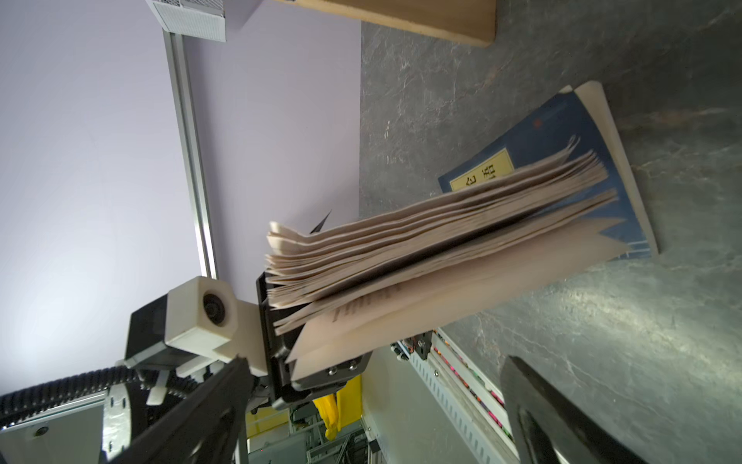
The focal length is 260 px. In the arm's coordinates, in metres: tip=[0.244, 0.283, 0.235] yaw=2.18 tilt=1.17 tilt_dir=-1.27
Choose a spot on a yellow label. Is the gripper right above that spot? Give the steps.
Yellow label: at (481, 172)
Going straight down, the gripper lands at: (658, 271)
Error right in the image: about -0.153 m
Error up in the image: about 0.064 m
Image right, in the arm's axes = (cos(yaw), sin(yaw)) = (cos(2.18), sin(2.18)) = (-0.572, 0.820)
Image up, in the arm's axes = (-sin(yaw), cos(yaw)) = (-0.820, -0.572)
Move = error right * image right + error up * image up = -0.153 * (-0.572, 0.820) + 0.064 * (-0.820, -0.572) = (0.035, -0.162) m
Goal = tip + move = (0.244, 0.283) + (0.035, -0.162) = (0.279, 0.121) m
Length of the move = sqrt(0.035^2 + (-0.162)^2) = 0.166 m
Lined up (within 0.02 m)? 0.166 >= 0.02, so no
